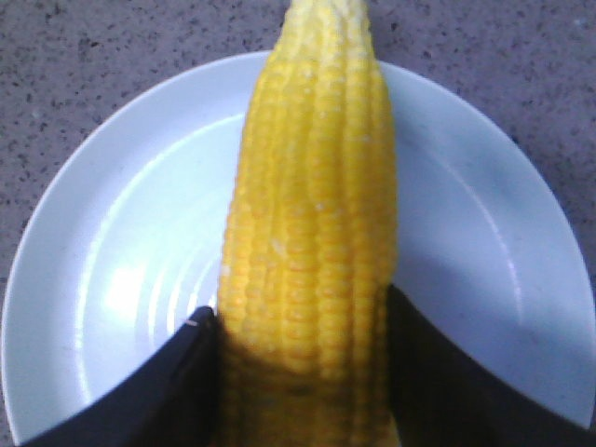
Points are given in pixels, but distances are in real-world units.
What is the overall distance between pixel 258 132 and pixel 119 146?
0.065 m

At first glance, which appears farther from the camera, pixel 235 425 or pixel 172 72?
pixel 172 72

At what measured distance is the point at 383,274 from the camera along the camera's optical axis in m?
0.109

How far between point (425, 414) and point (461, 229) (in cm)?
9.0

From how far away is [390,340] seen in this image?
0.329 ft

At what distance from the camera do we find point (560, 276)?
0.143 meters

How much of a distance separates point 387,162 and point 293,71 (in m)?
0.034

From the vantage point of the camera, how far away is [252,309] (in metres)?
0.103

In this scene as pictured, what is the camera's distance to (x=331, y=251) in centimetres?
10.3

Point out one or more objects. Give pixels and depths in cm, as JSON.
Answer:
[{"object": "corn", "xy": [313, 252], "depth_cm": 10.3}, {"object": "plate", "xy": [112, 278], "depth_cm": 16.5}]

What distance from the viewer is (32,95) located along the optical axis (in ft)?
0.585

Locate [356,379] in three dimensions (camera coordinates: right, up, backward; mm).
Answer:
(13, -36, -99)

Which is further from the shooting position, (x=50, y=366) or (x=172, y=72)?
(x=172, y=72)

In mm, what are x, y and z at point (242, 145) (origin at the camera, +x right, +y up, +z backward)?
(-14, 18, -123)

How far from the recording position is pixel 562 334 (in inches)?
5.62

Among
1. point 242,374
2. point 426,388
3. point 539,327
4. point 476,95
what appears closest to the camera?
point 426,388

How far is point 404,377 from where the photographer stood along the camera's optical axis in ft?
0.297

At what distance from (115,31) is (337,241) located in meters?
0.133
